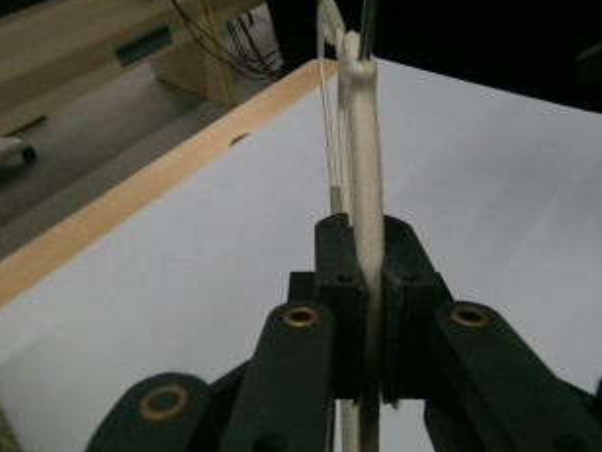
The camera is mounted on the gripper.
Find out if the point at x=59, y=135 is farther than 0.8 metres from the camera Yes
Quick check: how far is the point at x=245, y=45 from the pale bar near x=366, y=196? 1.98 metres
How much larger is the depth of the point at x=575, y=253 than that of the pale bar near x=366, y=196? 0.27 metres
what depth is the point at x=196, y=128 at 1.73 metres
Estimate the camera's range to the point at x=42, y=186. 1.60 metres
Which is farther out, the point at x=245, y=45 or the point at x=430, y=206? The point at x=245, y=45
